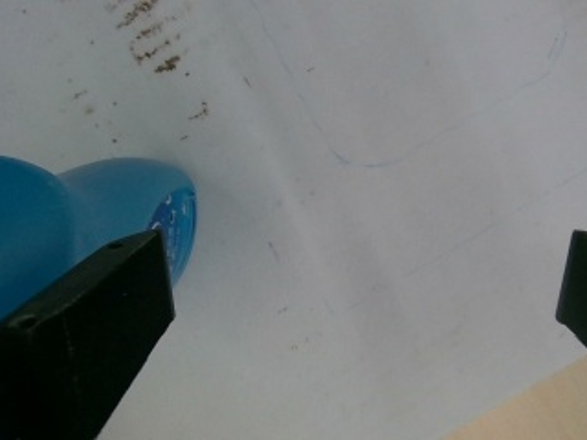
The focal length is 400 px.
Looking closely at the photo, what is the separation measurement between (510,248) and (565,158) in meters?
0.071

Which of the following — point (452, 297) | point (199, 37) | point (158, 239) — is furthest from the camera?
point (452, 297)

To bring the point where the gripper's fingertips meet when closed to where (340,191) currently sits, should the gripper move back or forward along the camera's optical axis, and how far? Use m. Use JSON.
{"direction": "forward", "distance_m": 0.145}

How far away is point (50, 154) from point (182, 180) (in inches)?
3.32

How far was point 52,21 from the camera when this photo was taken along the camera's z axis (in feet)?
0.790

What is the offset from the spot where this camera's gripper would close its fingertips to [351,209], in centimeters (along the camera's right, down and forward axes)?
(2.0, -1.3, 14.7)

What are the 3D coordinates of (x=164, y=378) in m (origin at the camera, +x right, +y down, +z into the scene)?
(-0.085, 0.105, 0.271)

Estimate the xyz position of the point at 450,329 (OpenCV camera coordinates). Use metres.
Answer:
(0.109, 0.076, 0.269)

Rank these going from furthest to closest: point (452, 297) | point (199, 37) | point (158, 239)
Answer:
point (452, 297), point (199, 37), point (158, 239)

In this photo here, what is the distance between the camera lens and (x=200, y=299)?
265mm

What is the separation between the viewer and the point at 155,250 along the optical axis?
90mm

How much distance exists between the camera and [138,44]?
24.3cm

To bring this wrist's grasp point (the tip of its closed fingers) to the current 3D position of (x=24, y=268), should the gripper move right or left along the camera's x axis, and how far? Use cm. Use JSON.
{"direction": "left", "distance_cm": 7.2}

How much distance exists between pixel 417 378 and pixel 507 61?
0.222 meters

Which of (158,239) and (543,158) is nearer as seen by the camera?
(158,239)

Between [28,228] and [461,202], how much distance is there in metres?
0.236

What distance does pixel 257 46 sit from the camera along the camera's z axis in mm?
244

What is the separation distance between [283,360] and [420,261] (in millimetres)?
115

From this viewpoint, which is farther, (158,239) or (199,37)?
(199,37)

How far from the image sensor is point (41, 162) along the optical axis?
252mm

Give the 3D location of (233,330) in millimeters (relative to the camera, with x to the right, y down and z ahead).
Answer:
(-39, 74, 268)

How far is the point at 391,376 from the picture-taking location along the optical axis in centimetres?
27.3

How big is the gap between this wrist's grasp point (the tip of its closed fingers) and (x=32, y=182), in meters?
0.088

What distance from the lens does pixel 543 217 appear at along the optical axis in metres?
0.260

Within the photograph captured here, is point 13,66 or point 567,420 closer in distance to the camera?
point 13,66

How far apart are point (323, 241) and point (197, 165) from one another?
0.304ft

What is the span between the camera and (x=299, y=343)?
0.884ft
